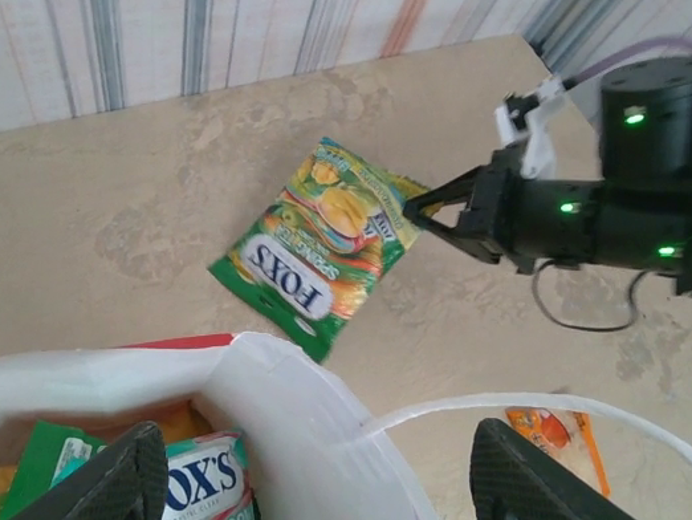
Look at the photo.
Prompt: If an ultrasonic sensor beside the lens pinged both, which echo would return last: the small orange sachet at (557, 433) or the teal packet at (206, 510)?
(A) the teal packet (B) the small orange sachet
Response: (B)

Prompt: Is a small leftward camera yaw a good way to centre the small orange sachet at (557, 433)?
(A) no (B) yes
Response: (A)

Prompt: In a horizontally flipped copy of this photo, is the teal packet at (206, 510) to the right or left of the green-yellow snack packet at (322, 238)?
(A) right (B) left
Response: (A)

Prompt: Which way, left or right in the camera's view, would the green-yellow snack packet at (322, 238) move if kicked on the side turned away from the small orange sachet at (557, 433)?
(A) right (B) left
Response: (A)

